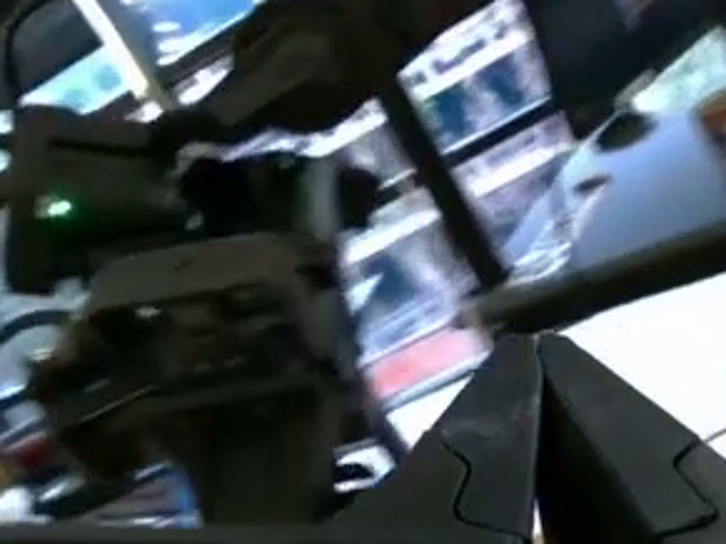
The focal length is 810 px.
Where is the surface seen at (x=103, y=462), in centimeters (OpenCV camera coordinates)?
(-9.2, 6.8, 30.6)

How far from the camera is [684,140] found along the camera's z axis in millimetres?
1000

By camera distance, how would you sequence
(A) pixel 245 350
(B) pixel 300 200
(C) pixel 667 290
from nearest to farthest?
(A) pixel 245 350 < (B) pixel 300 200 < (C) pixel 667 290

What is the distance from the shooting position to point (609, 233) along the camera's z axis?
34.07 inches

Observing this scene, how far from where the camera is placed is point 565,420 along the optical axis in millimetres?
82

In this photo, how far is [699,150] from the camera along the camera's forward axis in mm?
934

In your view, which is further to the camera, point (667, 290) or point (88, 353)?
point (667, 290)

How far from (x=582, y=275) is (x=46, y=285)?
1.911ft

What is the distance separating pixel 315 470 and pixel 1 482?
2.006 meters

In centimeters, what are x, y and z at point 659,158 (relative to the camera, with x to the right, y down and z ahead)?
(38.3, -14.6, 100.0)

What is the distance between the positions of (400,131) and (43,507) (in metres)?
1.564

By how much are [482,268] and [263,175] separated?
611 mm

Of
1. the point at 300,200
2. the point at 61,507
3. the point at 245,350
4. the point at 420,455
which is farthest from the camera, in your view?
the point at 61,507

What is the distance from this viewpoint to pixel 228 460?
0.261 m

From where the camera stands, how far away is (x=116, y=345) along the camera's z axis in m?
0.287

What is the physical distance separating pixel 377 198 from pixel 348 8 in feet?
0.335

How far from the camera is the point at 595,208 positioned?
0.977 meters

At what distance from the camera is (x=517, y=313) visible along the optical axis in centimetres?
85.1

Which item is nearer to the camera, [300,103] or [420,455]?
[420,455]

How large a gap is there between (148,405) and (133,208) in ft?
0.293

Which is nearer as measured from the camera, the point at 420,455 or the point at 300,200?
the point at 420,455

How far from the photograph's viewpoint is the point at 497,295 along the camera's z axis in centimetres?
89.2

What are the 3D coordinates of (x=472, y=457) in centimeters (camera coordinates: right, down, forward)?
(1.0, 1.6, 6.9)
